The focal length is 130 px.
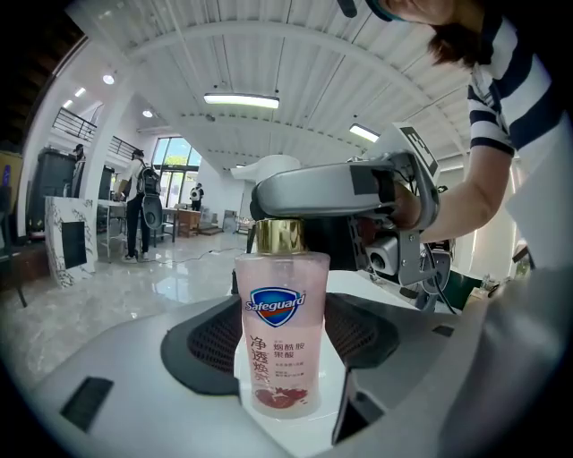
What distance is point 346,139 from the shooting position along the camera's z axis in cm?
249.4

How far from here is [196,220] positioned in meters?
3.567

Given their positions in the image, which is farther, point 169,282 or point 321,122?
point 321,122

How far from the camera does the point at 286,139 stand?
9.696ft

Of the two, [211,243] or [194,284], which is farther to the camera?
[211,243]

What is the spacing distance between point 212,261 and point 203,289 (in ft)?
2.953

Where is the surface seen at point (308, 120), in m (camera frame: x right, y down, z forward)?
(0.470, -2.050, 2.150)

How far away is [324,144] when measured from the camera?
2657mm

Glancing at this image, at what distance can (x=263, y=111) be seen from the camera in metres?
2.032

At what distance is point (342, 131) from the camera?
2240 mm

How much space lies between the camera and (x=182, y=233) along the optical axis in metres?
3.229

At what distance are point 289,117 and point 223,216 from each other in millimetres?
4273

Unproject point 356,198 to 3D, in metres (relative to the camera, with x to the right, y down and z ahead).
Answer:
(0.056, -0.023, 0.096)

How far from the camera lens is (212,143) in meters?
3.286

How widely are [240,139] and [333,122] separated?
7.593ft

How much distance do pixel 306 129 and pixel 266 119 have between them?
2.771 ft

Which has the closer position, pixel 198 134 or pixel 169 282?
pixel 169 282

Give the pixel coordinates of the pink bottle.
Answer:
(279, 332)
